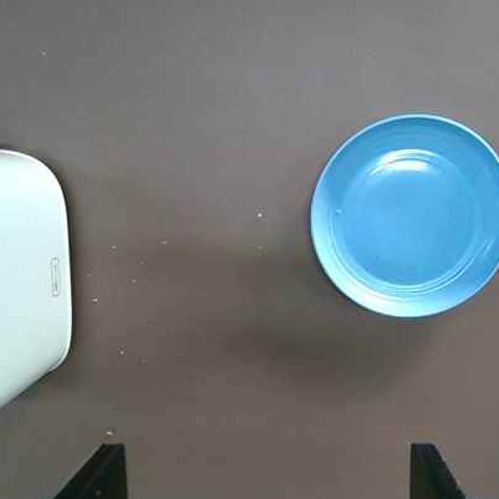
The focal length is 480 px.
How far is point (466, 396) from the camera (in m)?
0.535
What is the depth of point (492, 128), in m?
0.473
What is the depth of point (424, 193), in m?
0.480
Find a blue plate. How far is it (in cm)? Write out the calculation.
Pixel: (413, 210)
Edges: (413, 115), (413, 316)
Size in the image = 316 − 115 = 201 px
True size ≈ 19.7 cm
Distance from the camera = focal length × true size / size in the image = 480 × 19.7 / 201 = 47.0 cm
